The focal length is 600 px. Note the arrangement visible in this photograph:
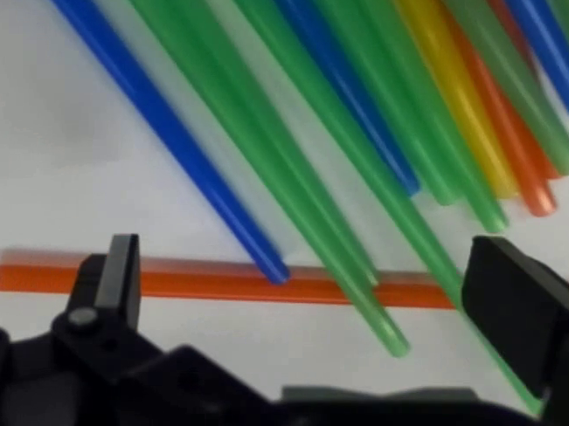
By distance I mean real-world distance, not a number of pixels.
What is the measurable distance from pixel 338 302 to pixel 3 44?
0.140m

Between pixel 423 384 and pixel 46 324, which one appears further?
pixel 423 384

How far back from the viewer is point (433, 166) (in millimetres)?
193

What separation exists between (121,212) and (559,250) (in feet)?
0.516

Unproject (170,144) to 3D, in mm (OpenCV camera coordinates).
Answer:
(-32, -19, 164)

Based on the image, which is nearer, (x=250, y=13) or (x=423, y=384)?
(x=250, y=13)

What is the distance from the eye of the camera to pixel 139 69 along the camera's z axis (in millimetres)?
151

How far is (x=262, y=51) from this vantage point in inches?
6.26

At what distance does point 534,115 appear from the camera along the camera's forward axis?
19.2 cm

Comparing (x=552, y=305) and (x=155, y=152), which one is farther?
(x=155, y=152)

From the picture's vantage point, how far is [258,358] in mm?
228

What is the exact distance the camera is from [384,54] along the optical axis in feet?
0.551

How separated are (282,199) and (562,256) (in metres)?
0.113

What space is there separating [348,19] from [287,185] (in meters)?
0.052

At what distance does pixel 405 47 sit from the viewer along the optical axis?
0.549ft

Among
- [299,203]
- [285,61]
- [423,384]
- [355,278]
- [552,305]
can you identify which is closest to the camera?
[552,305]

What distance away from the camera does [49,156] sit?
15.9cm

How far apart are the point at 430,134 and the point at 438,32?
0.032 metres

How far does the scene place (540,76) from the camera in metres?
0.189

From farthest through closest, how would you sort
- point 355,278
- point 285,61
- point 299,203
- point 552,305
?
point 355,278 → point 299,203 → point 285,61 → point 552,305

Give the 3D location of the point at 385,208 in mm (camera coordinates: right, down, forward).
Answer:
(31, -2, 201)

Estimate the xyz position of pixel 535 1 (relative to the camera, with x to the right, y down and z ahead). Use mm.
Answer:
(65, -56, 168)

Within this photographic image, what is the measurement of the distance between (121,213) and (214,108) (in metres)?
0.044
